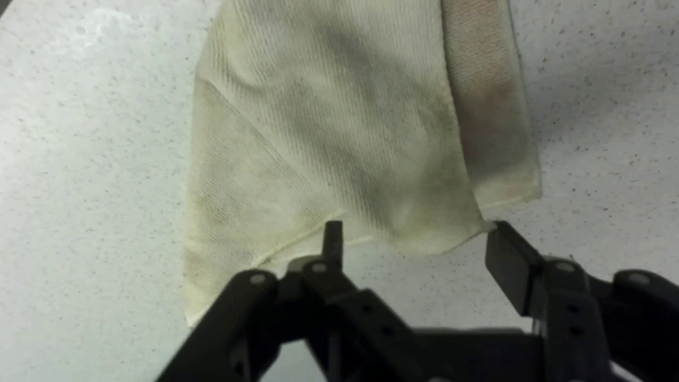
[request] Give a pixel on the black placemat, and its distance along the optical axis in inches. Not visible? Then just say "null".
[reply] null
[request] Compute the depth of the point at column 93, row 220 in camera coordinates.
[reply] Looks like 10.7 in.
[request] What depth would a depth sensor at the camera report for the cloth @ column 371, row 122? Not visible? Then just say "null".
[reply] Roughly 8.2 in.
